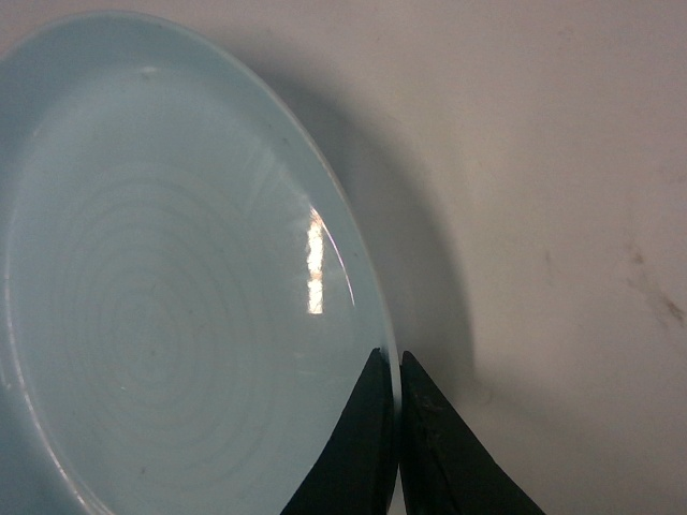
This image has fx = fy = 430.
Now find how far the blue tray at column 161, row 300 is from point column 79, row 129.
6 centimeters.

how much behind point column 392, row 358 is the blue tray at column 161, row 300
4 centimeters.

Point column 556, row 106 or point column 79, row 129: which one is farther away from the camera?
Point column 79, row 129.

